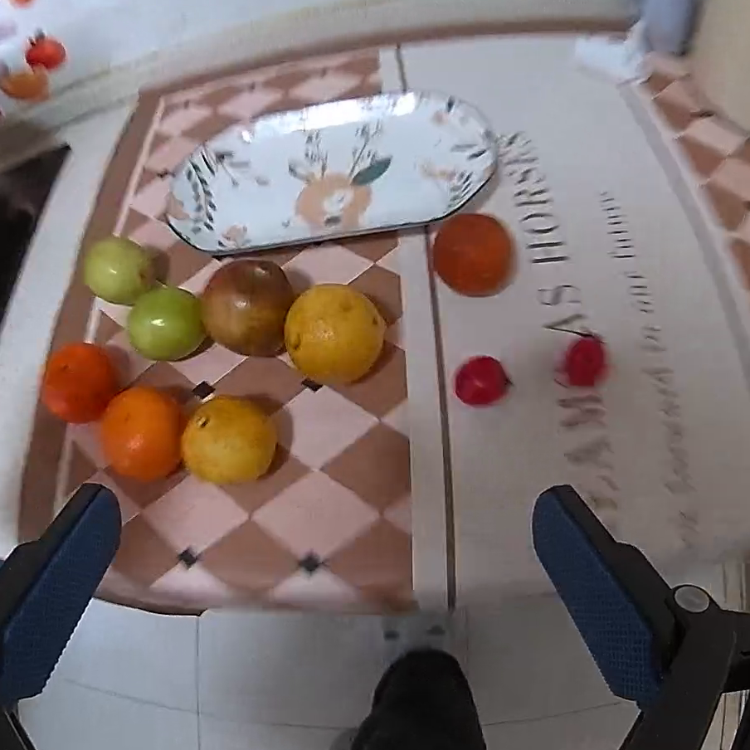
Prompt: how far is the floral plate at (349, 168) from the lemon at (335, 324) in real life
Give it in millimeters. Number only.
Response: 174

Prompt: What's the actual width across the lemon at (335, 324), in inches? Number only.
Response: 2.3

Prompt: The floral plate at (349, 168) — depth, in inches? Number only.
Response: 16.0

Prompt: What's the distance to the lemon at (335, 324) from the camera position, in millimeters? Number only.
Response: 297

